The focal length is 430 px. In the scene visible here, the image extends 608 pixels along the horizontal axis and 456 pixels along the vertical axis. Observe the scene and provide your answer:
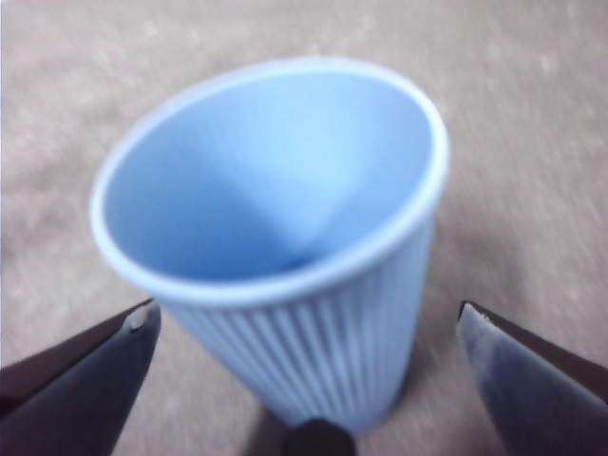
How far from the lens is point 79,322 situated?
21.4cm

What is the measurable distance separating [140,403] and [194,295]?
13.1 centimetres

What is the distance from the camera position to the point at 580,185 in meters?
0.219

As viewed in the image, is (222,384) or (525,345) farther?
(222,384)

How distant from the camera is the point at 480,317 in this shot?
0.388 ft

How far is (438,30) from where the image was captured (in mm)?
363

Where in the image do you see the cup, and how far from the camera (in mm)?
(285, 238), 165 mm

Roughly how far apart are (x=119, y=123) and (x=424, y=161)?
318mm

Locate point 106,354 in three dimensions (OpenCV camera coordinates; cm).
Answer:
(-4.7, 3.0, 9.9)

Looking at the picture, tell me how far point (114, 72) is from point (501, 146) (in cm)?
36.5

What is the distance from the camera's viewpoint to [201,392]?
7.01 inches

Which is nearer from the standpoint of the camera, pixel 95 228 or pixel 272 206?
pixel 95 228

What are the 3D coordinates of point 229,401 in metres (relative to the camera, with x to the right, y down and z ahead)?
(-0.033, 0.071, 0.173)

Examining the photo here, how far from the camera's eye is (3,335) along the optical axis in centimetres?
21.7

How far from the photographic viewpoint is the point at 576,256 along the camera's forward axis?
0.192m

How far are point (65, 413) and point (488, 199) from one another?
204 mm

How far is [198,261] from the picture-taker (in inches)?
5.15

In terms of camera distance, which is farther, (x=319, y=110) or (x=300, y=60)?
(x=300, y=60)
